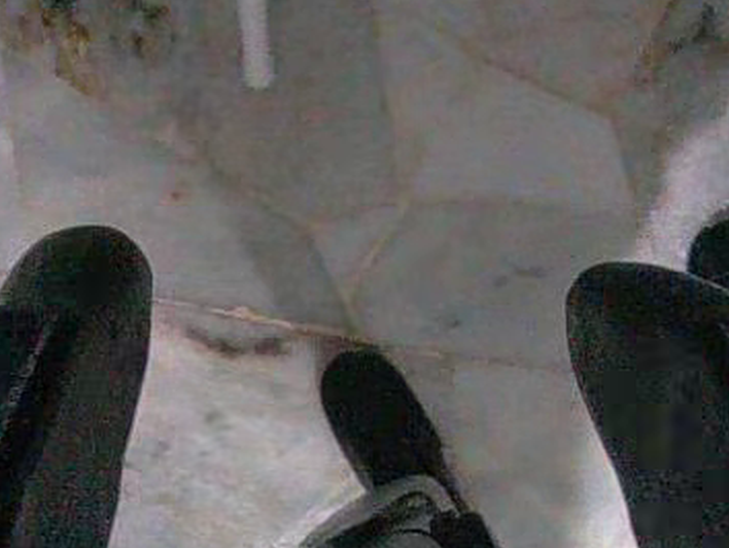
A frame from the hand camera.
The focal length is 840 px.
Q: The point at (674, 336) and the point at (641, 118): how much farther off is the second one? Answer in cm.
A: 56.2 cm
